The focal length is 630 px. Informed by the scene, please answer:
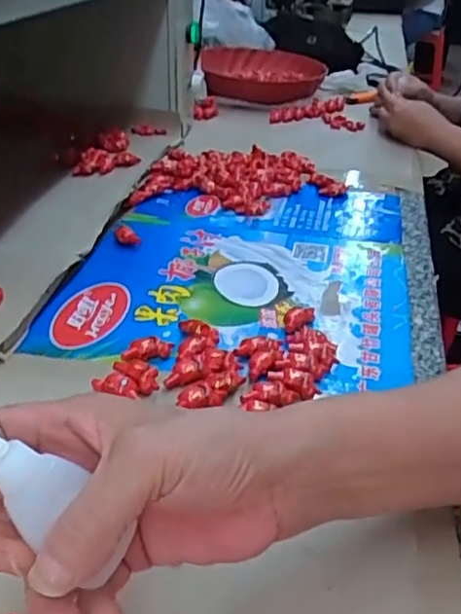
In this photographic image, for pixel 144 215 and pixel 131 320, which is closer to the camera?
pixel 131 320

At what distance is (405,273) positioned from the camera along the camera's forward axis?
0.584 metres

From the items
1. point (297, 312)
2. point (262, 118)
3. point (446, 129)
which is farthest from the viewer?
point (262, 118)

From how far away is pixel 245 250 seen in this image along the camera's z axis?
61.6cm

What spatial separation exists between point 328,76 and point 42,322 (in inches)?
34.12

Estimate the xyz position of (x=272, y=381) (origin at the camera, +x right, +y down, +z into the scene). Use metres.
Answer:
(0.029, 0.051, 0.426)

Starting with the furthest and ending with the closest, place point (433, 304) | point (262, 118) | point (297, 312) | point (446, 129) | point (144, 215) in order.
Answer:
point (262, 118)
point (446, 129)
point (144, 215)
point (433, 304)
point (297, 312)

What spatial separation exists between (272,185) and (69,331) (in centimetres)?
32.8

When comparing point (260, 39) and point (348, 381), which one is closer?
point (348, 381)

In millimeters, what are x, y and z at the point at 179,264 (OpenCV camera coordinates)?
(-47, -40, 588)

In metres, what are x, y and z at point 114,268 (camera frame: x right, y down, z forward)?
(-0.104, -0.035, 0.568)

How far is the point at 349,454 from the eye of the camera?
27.8cm

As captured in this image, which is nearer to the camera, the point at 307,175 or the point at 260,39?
the point at 307,175

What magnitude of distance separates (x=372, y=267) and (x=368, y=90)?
2.270 ft

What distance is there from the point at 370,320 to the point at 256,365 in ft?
0.413

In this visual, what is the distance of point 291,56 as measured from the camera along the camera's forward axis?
47.64 inches

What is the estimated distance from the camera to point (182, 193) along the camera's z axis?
728 millimetres

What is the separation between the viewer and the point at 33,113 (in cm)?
84.3

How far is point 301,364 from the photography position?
1.460 feet

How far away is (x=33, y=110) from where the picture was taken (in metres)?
0.839

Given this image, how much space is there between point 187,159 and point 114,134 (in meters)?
0.122

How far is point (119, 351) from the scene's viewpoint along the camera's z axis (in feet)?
1.548

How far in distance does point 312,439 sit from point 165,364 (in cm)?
20.8
